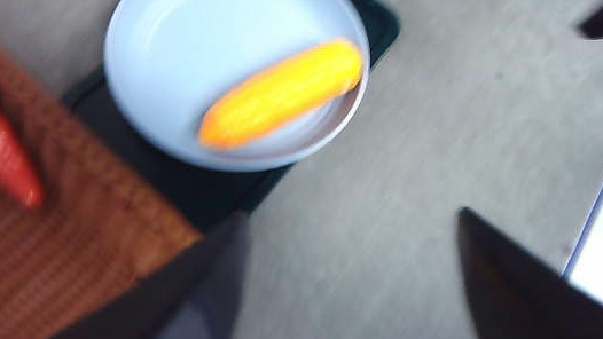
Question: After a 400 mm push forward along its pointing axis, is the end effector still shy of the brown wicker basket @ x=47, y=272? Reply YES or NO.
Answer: NO

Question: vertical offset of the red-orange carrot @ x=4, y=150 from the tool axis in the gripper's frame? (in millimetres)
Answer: 77 mm down

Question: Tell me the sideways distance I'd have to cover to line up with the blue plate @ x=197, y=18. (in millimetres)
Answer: 136 mm left

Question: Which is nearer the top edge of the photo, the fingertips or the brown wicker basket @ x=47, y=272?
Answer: the fingertips

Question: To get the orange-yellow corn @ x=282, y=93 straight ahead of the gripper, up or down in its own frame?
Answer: down

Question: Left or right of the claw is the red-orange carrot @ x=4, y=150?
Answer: left

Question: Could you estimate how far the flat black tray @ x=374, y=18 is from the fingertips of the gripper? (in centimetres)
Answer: ~38.3 cm

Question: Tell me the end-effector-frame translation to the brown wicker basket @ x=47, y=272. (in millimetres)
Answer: 199 mm left, then 152 mm down, then 173 mm forward

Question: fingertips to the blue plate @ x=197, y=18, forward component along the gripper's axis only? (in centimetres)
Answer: ~34.3 cm

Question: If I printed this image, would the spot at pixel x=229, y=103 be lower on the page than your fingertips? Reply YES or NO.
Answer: NO

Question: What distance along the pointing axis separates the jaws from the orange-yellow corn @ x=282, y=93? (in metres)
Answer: ~0.271 m

